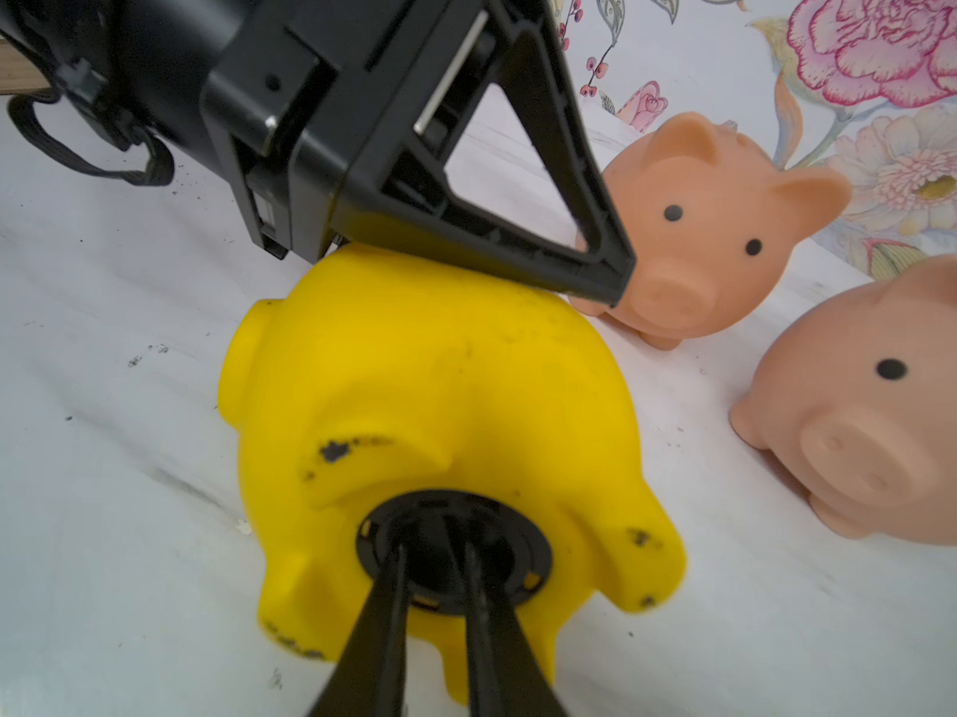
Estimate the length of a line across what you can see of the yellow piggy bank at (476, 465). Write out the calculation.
Actual size ≈ 8.5 cm
Edges: (239, 441), (644, 482)
Size in the image = √((644 − 239)² + (482 − 441)²) = 407 px
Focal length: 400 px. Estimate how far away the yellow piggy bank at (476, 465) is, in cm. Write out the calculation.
Distance = focal length × actual size ÷ size in the image = 400 × 8.5 ÷ 407 = 8.4 cm
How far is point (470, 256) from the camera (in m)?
0.086
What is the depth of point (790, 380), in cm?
18.3
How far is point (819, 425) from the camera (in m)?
0.167
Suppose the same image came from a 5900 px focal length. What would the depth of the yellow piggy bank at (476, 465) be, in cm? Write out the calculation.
Distance = focal length × actual size ÷ size in the image = 5900 × 8.5 ÷ 407 = 123.2 cm
